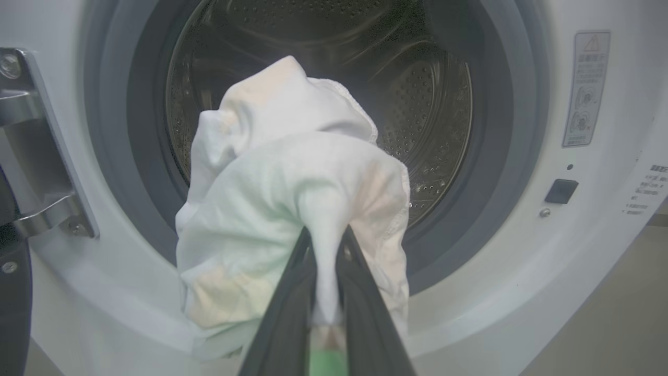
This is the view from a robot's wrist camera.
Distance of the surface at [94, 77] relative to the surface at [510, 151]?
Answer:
Approx. 0.273 metres.
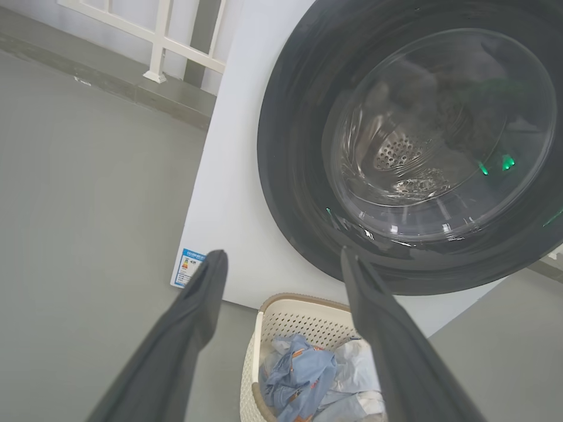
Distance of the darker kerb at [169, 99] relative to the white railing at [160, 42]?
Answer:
Approx. 0.201 metres.
